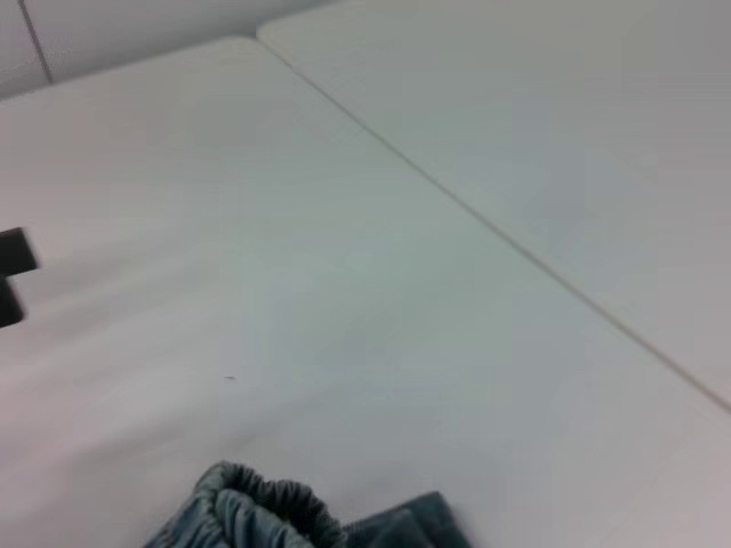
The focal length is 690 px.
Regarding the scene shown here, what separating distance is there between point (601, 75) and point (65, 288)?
1.555 ft

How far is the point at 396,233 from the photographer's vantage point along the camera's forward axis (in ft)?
1.550

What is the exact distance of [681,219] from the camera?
473 mm

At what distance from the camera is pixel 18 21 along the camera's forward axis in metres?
0.602

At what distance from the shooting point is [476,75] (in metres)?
0.628

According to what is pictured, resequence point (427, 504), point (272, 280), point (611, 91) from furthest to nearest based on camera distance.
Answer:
point (611, 91), point (272, 280), point (427, 504)

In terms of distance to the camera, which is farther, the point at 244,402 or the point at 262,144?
the point at 262,144

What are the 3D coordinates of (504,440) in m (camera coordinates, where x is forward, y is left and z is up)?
(0.352, -0.066, -0.083)

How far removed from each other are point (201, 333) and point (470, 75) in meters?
0.361

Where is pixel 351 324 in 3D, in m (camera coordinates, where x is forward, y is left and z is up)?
(0.412, 0.013, -0.029)

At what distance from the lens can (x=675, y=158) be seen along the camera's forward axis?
52.5 centimetres

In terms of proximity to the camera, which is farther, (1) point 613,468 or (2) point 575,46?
(2) point 575,46

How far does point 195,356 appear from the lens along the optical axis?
1.302ft

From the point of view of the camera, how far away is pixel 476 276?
44.0cm

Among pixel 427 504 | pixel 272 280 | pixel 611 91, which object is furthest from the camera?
pixel 611 91

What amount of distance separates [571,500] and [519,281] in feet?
0.489

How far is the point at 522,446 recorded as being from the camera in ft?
1.143

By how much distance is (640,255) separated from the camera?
448 millimetres

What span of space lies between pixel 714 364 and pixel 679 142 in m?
0.225

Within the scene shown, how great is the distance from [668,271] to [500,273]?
0.340 feet

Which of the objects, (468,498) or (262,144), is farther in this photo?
(262,144)

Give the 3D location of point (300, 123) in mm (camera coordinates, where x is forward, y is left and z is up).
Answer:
(578, 60, 127)

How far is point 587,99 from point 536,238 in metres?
0.193
